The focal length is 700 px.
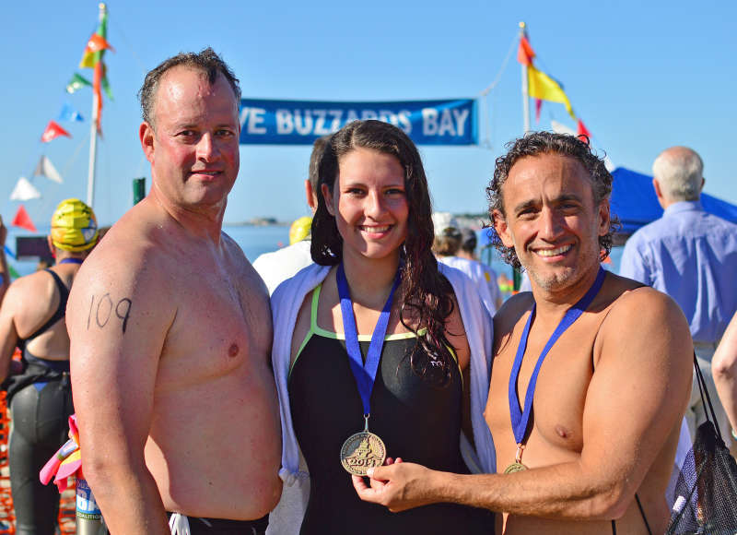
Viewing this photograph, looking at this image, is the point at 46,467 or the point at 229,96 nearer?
the point at 229,96

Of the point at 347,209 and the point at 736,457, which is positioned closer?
the point at 347,209

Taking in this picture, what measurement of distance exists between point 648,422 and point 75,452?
2620mm

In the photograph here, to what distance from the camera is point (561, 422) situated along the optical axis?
233 cm

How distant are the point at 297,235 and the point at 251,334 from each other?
116 inches

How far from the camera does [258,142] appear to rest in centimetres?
973

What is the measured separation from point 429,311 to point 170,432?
40.9 inches

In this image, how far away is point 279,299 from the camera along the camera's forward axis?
292 cm

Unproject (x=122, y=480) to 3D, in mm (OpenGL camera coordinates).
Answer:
(-758, -656, -2166)

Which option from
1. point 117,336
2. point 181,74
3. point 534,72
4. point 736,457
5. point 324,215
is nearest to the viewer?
point 117,336

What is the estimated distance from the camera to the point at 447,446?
266cm

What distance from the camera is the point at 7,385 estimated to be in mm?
4957

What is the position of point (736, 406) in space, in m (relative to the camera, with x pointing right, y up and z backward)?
(1.99, -0.75, -3.80)

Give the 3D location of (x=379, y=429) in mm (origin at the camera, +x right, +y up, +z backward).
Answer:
(39, -593, -2572)

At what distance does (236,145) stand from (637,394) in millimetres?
1674

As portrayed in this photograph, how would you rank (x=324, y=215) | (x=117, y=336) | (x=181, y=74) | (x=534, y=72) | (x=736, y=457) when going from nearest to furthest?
(x=117, y=336) < (x=181, y=74) < (x=324, y=215) < (x=736, y=457) < (x=534, y=72)

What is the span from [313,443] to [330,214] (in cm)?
97

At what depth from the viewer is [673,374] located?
7.06 feet

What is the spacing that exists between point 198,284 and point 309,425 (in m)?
0.68

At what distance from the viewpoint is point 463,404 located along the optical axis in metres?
2.73

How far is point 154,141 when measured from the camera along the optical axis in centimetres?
263

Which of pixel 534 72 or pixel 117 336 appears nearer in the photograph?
pixel 117 336

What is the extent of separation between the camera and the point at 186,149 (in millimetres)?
2549
